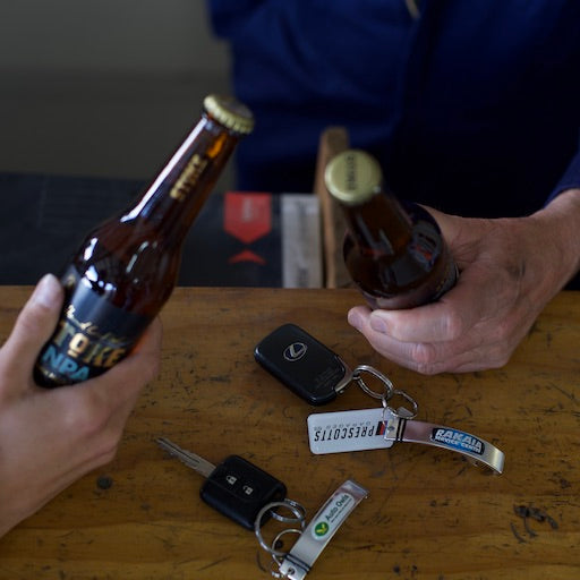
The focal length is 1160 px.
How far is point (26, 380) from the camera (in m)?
0.638
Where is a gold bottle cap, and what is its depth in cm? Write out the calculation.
Location: (352, 177)
Edges: (325, 182), (381, 171)
Size in pixels = sqrt((381 - 325)**2 + (182 - 171)**2) = 57 px
Physical size ~ 3.0 cm
Distance from the camera = focal length * physical size / size in pixels = 1160 * 3.0 / 57 = 61.1 cm
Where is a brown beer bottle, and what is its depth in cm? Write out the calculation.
Location: (138, 254)
Edges: (52, 385), (236, 102)
Size in pixels = sqrt((236 - 52)**2 + (385 - 102)**2) = 338 px
Physical size ~ 18.7 cm
Distance from the camera = focal length * physical size / size in pixels = 1160 * 18.7 / 338 = 64.2 cm
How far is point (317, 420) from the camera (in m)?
0.715
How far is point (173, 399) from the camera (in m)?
0.727
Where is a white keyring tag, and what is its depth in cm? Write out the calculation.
Location: (347, 431)
Edges: (308, 434), (384, 428)
Size in pixels = sqrt((384 - 308)**2 + (434 - 428)**2) = 76 px
Physical size ~ 4.7 cm
Distance from the camera = focal length * physical size / size in pixels = 1160 * 4.7 / 76 = 71.7 cm
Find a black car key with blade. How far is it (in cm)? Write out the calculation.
Location: (231, 484)
Edges: (155, 440), (278, 501)
Size in pixels = sqrt((278 - 155)**2 + (501 - 440)**2) = 137 px
Physical size ~ 8.0 cm
Distance from the camera = focal length * physical size / size in pixels = 1160 * 8.0 / 137 = 67.7 cm
